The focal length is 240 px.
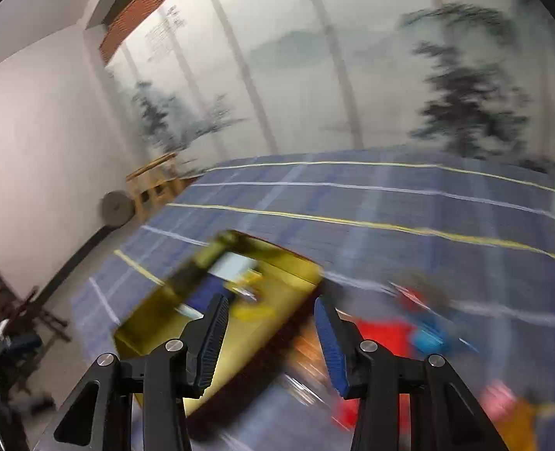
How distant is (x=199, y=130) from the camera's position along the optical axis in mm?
1572

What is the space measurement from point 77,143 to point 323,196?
3191mm

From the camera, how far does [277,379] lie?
7.68 inches

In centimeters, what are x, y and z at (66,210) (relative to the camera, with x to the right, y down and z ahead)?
(-259.5, -22.8, 208.6)

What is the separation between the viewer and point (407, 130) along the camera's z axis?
87.0 cm

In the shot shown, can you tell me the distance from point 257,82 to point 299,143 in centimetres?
40.6

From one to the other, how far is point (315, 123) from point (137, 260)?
3.277 feet

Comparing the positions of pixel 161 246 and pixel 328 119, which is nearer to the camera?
pixel 161 246

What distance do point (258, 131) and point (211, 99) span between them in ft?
1.319

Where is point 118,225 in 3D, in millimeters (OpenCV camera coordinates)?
(-2085, -31, 2641)

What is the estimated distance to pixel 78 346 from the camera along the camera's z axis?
0.941 feet

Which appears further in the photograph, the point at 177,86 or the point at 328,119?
the point at 177,86

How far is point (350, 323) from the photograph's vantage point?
0.087m

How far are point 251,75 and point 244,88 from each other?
0.322 ft

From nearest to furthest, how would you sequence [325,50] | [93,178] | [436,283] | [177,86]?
[436,283] → [325,50] → [177,86] → [93,178]

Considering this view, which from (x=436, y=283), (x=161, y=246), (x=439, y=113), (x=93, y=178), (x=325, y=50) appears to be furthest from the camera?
(x=93, y=178)

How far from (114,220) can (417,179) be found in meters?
3.237

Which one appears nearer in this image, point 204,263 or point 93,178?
point 204,263

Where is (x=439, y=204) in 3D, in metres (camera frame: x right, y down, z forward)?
(0.261, -0.038, 0.319)

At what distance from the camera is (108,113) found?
2295mm

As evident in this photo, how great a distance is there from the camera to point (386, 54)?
700 mm

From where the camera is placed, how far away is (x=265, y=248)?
0.316 metres

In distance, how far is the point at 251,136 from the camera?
137.0 centimetres
